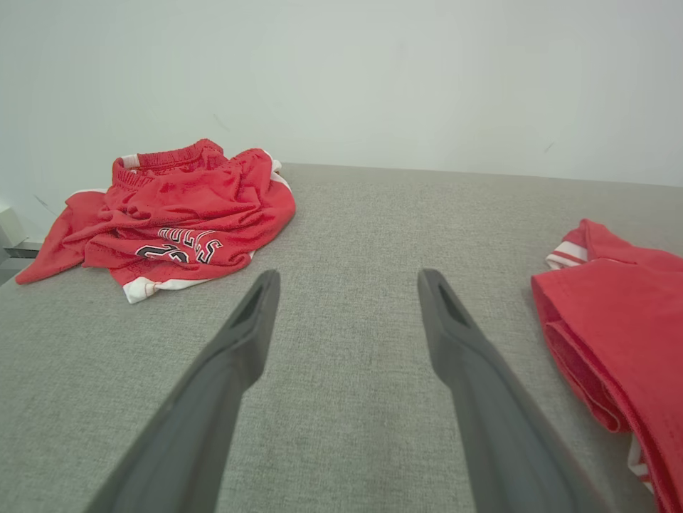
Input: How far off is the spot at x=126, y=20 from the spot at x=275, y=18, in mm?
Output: 249 millimeters
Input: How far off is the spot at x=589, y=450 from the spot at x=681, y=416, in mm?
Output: 43 millimeters
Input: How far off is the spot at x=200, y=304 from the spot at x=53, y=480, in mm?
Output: 121 millimeters
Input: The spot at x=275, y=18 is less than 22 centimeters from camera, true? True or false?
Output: false
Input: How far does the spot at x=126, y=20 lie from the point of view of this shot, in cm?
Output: 55.2 centimeters
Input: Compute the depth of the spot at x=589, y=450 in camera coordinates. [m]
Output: 0.159 meters
